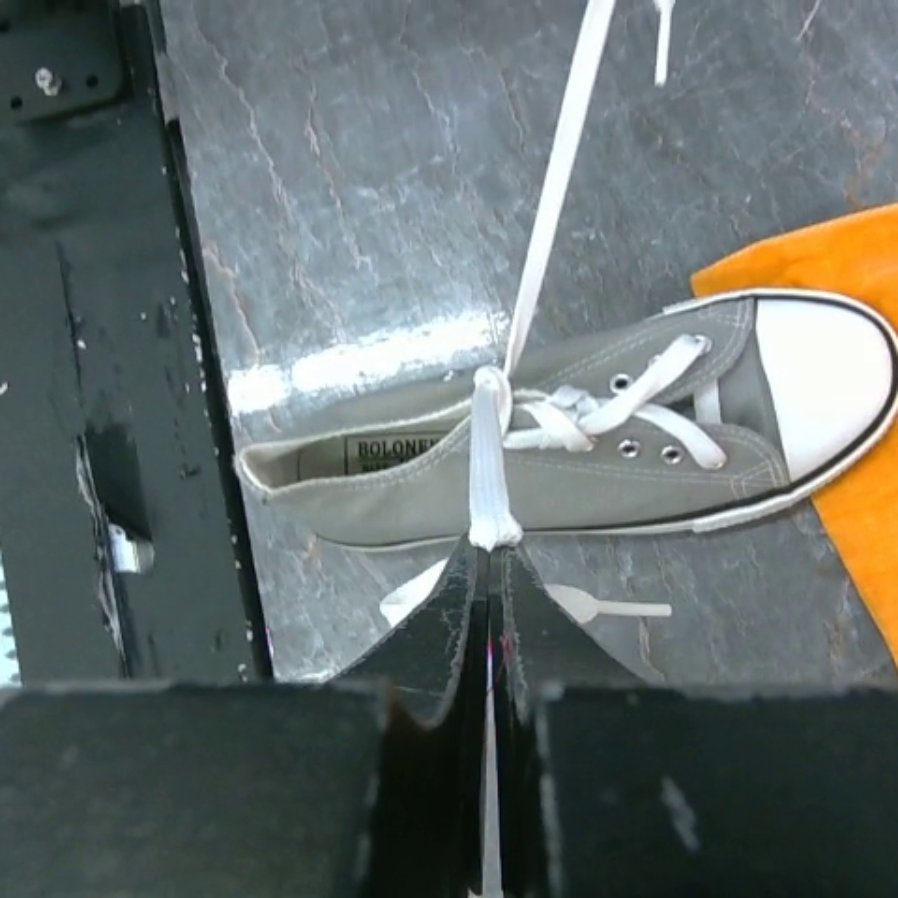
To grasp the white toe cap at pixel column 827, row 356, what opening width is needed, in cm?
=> 4.7 cm
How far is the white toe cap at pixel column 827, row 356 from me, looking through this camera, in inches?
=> 10.7 in
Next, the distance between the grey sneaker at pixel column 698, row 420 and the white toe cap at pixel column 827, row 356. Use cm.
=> 5.3 cm
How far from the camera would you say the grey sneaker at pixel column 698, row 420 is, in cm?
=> 27.9 cm
